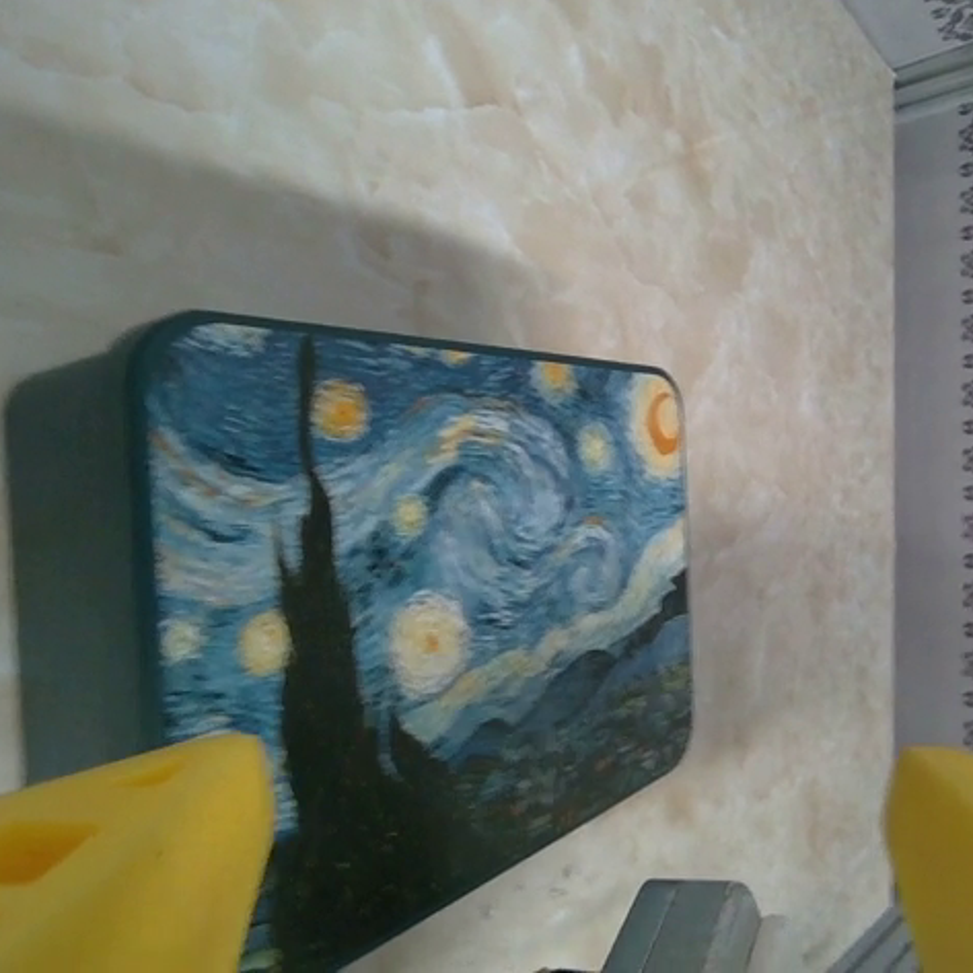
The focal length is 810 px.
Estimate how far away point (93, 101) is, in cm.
19.7
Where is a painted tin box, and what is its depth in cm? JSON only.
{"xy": [387, 556], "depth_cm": 17.1}
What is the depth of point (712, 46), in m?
0.45
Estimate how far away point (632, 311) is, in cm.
37.9
